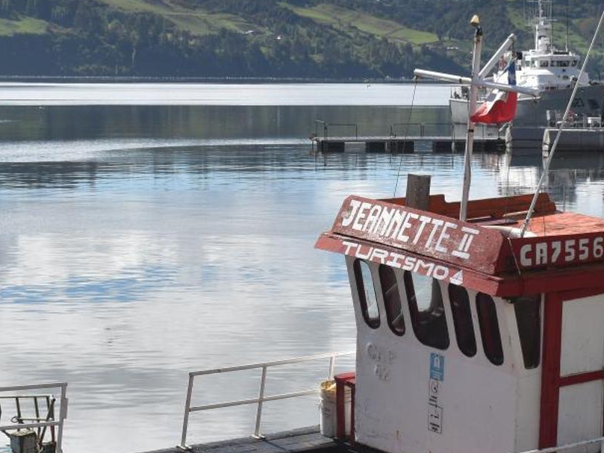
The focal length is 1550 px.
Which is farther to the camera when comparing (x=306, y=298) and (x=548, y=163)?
(x=306, y=298)

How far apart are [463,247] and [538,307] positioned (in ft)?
3.03

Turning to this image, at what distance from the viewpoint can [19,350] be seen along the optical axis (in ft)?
108

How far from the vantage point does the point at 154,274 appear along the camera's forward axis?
4592 centimetres

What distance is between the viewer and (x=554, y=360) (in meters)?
14.8

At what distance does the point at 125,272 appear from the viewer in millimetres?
46386

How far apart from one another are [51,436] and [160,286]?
2600 centimetres

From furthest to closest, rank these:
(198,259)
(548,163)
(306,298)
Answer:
(198,259) → (306,298) → (548,163)

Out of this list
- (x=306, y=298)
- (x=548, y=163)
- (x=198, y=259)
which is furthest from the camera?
(x=198, y=259)

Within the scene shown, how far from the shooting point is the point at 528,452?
13.4m

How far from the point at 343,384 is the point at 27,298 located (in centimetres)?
2524

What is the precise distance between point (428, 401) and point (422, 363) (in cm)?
39

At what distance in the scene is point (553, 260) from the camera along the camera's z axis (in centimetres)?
1457

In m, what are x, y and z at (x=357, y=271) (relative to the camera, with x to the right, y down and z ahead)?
(0.58, 0.47, 16.10)

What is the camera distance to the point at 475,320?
14924mm

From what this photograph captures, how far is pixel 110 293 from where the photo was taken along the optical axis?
137 feet

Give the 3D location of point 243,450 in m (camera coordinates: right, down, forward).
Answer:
(-0.63, 2.38, 16.34)

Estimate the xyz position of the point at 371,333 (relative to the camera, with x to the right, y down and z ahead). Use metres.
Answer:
(0.73, 1.13, 16.17)

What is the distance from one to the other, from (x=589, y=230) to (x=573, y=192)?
2526 inches

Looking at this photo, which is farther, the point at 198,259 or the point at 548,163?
the point at 198,259

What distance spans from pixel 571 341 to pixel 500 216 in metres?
2.28

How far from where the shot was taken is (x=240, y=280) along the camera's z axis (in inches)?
1757
